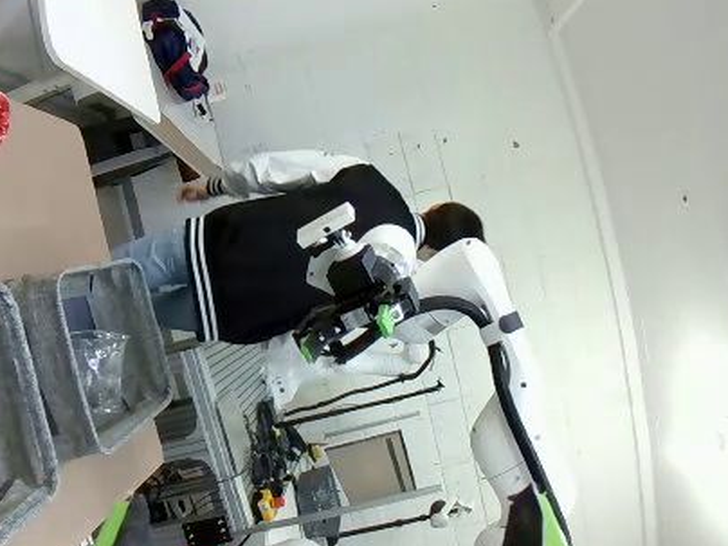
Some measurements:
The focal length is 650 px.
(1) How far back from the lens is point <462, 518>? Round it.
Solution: 138 in
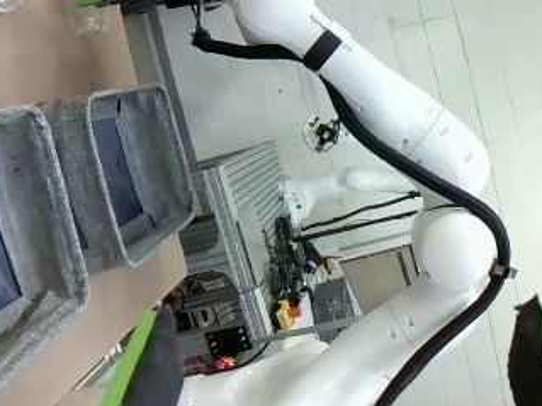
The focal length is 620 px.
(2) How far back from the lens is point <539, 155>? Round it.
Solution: 130 in
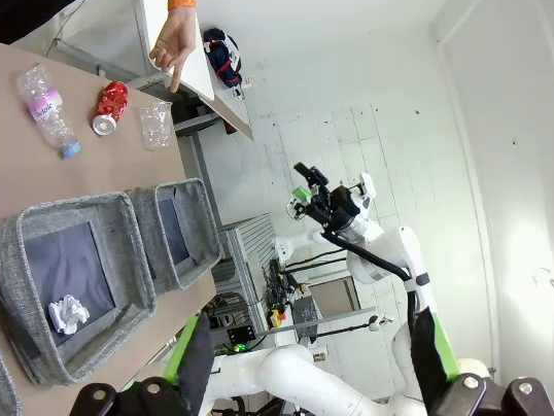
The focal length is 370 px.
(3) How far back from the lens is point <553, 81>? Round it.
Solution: 66 in
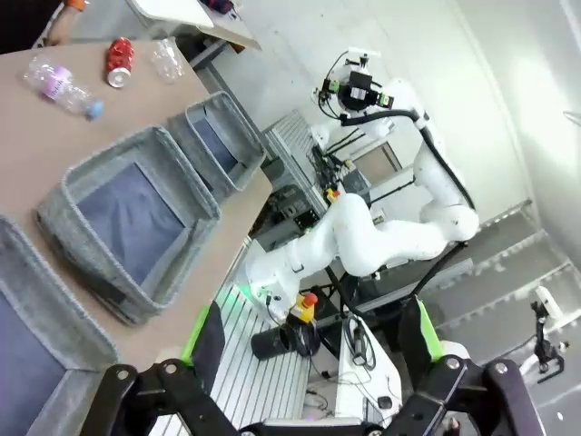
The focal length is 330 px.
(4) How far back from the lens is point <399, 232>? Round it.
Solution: 33 in
